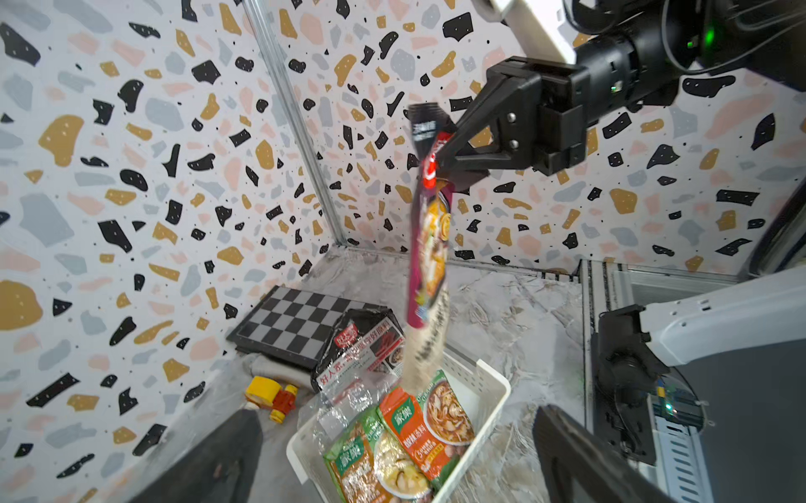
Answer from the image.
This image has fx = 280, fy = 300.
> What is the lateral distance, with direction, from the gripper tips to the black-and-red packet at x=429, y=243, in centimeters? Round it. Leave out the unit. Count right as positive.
3
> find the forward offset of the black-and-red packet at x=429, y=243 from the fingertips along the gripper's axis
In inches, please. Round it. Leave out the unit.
6
